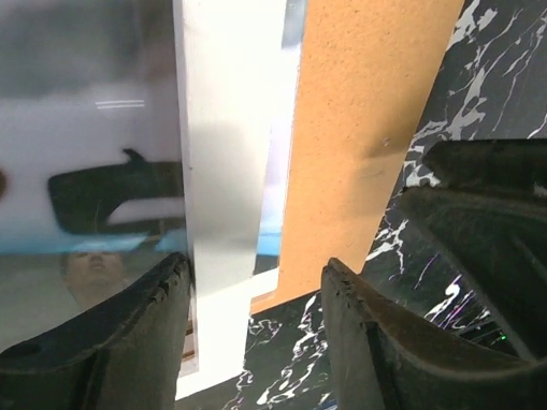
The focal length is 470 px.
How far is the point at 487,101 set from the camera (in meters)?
0.196

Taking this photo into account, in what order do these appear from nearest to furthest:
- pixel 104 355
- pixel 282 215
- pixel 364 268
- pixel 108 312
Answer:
pixel 104 355 → pixel 108 312 → pixel 282 215 → pixel 364 268

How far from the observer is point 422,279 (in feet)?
1.044

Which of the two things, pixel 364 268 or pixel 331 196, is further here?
pixel 364 268

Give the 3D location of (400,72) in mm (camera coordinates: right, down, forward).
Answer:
(41, -43, 152)

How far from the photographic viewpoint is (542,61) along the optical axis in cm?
19.3

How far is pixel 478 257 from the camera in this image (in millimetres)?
157

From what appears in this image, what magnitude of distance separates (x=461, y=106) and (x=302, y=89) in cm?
8.6

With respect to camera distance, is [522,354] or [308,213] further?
[308,213]

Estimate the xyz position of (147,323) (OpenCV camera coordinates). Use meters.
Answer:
(-0.025, 0.024, 0.092)

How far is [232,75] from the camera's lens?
0.386 ft

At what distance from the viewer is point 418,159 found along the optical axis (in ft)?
0.671

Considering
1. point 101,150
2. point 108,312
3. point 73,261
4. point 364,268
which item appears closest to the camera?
point 108,312

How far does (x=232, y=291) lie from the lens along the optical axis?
174 millimetres

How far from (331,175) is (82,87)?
0.097m

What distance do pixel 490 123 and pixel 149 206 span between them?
0.512 feet

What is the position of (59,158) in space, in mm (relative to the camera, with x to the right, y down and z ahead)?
(-55, -12, 117)

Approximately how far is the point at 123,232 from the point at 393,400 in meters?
0.104

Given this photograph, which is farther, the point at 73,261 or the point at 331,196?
the point at 331,196

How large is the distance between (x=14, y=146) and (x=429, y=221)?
0.130 m

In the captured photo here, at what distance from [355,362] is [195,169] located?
6.9cm

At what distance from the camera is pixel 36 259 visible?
13.8 centimetres

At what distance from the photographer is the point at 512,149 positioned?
0.550 ft
